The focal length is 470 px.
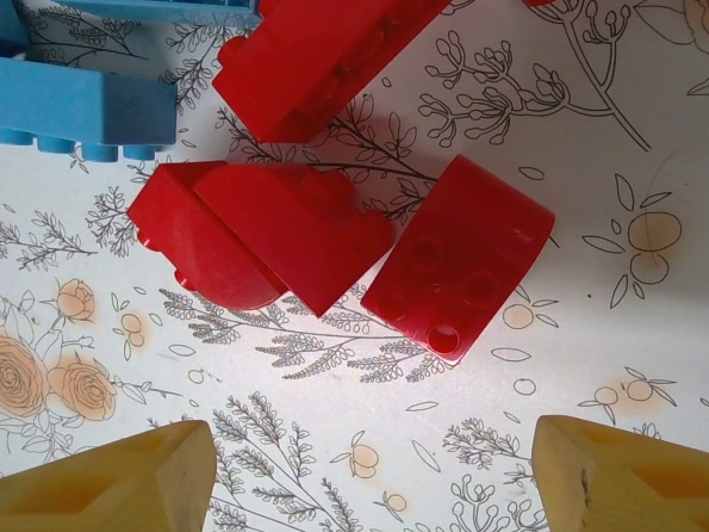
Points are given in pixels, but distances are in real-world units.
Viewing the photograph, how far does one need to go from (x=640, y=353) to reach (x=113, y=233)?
0.179 metres

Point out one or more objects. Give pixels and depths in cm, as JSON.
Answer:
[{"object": "red legos", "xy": [460, 257], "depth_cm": 11.8}]

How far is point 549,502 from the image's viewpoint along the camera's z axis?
0.086m

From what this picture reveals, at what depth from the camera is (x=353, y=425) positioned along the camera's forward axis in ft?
0.531

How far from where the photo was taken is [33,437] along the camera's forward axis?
0.211 meters

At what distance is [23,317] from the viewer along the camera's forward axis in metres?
0.195

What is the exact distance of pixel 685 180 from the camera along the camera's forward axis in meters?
0.116

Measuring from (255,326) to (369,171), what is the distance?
0.068m

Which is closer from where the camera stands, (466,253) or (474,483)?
(466,253)

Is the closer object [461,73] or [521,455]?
[461,73]

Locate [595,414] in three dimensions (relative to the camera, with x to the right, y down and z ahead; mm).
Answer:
(72, 44, 137)

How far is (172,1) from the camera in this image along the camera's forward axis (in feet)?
0.398

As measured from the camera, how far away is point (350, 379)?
0.158 m

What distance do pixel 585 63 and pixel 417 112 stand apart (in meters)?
0.045

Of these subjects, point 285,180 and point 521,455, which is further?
point 521,455

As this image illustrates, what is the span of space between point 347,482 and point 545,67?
5.86 inches

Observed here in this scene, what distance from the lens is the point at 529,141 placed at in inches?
4.90

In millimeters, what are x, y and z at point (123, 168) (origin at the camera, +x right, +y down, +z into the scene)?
(-81, -34, 164)
